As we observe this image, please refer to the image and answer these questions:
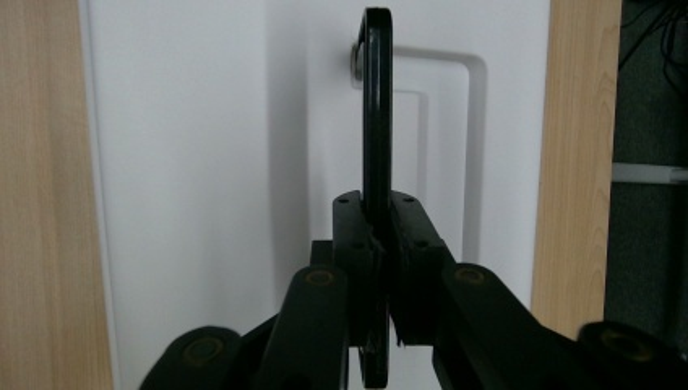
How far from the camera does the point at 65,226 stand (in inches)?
9.23

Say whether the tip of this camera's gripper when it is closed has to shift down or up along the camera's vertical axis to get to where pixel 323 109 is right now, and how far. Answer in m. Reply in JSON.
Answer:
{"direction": "up", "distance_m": 0.073}

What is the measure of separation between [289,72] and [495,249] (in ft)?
0.809

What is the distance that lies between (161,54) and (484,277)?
0.257m

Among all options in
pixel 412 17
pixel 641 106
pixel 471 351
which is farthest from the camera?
pixel 641 106

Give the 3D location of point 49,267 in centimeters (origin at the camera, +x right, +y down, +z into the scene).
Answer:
(-19.6, 4.9, 23.4)

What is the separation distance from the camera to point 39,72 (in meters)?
0.223

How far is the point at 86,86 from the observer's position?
23.1 cm

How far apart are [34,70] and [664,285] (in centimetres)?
194.0

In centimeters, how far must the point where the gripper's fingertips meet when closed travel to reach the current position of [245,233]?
17.9

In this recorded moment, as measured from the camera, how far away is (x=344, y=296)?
6.7 cm

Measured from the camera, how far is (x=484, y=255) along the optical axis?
1.095 feet

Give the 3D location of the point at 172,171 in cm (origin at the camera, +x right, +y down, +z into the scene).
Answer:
(-12.2, -1.7, 25.1)

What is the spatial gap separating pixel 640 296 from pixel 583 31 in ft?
4.850

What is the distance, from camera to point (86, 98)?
23.2 cm

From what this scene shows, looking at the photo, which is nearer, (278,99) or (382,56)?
(382,56)

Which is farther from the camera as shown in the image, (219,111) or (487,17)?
(487,17)

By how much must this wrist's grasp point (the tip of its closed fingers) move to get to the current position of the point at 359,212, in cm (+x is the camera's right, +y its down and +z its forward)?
(-0.4, -0.1, -1.0)

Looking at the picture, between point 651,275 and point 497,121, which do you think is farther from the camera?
point 651,275

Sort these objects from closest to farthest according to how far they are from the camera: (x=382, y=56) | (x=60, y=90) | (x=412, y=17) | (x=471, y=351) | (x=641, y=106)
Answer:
(x=471, y=351) → (x=382, y=56) → (x=60, y=90) → (x=412, y=17) → (x=641, y=106)

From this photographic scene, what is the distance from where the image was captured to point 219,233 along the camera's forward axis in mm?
263

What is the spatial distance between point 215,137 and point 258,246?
0.287ft

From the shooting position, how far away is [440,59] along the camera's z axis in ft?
0.993

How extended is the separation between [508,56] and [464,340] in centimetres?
32.9

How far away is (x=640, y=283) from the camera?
1.359m

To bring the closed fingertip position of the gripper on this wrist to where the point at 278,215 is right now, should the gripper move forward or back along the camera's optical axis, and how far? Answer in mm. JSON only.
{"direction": "forward", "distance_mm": 162}

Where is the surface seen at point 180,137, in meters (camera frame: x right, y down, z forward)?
(-0.116, -0.041, 0.250)
